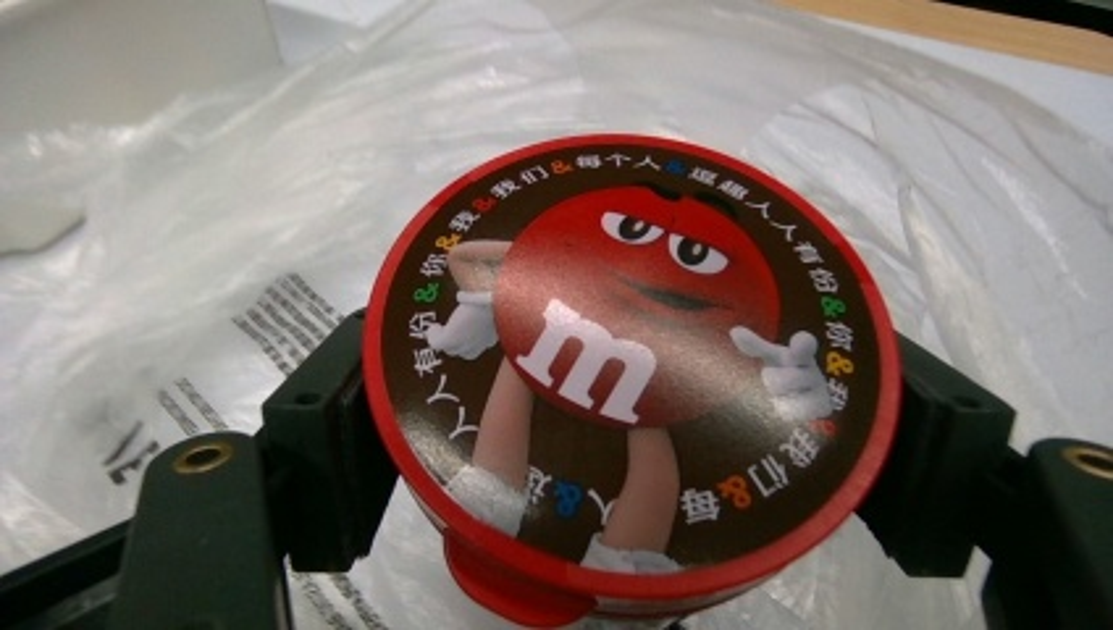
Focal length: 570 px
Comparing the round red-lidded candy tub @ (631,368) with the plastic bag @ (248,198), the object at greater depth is the plastic bag.
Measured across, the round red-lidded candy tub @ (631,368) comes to 6.7 cm.
